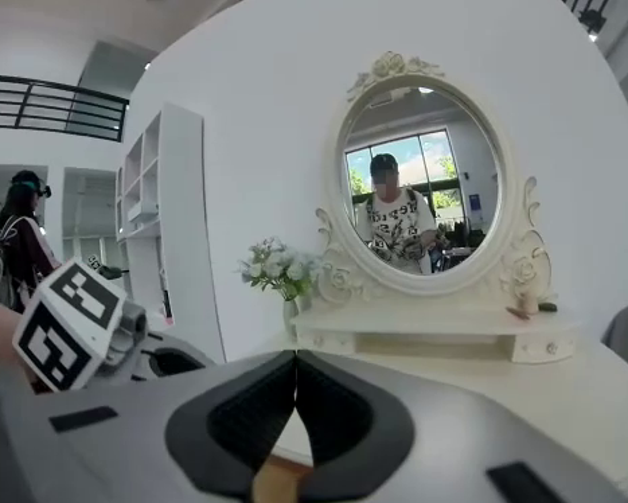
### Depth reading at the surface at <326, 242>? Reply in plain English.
The distance from the camera to the surface at <326, 242> comes out to 63.3 cm.

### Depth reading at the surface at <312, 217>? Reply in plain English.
The distance from the camera to the surface at <312, 217> comes out to 66.4 cm.

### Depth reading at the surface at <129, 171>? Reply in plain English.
The distance from the camera to the surface at <129, 171> comes out to 109.1 cm.

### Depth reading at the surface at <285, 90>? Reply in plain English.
The distance from the camera to the surface at <285, 90> comes out to 67.8 cm.

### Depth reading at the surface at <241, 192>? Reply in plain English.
The distance from the camera to the surface at <241, 192> comes out to 83.4 cm.

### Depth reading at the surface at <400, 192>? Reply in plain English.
The distance from the camera to the surface at <400, 192> comes out to 55.2 cm.

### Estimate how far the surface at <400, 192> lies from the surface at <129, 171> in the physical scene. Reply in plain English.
The real-world distance between the surface at <129, 171> and the surface at <400, 192> is approximately 173.5 cm.

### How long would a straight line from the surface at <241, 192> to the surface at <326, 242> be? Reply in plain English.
Measured point to point, the surface at <241, 192> and the surface at <326, 242> are 46.8 cm apart.

